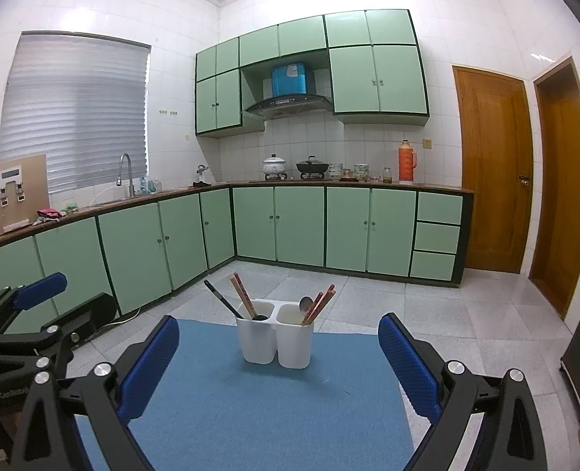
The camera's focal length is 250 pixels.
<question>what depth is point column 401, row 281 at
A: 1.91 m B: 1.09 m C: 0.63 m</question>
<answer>A</answer>
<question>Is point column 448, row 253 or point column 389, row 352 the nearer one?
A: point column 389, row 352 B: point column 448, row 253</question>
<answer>A</answer>
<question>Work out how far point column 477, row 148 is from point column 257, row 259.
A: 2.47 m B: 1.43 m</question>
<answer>A</answer>
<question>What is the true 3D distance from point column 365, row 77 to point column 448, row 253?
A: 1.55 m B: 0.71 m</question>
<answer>A</answer>
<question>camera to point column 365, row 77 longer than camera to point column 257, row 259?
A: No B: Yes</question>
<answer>A</answer>
